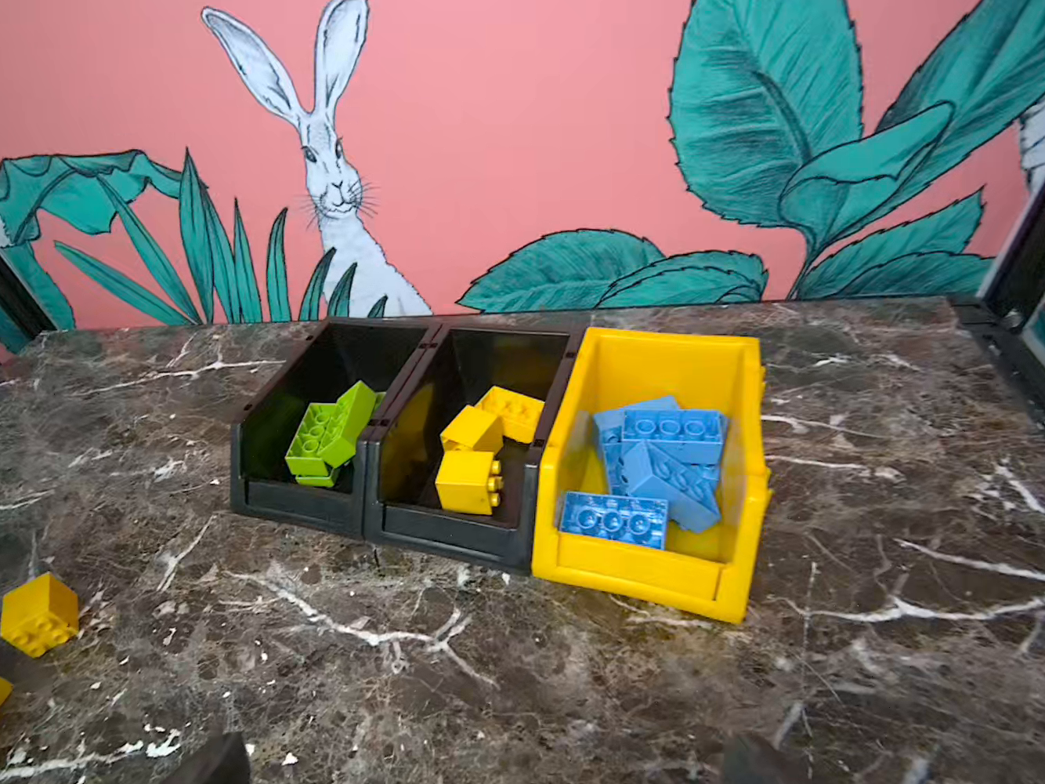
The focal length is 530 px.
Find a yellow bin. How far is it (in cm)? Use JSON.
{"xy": [629, 367], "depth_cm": 39.8}
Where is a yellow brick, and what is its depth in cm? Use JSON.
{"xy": [39, 611], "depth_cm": 36.6}
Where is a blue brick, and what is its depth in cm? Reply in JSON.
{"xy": [629, 520], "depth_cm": 32.5}
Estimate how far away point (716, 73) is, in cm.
45.3
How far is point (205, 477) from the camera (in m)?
0.484
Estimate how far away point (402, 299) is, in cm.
65.5
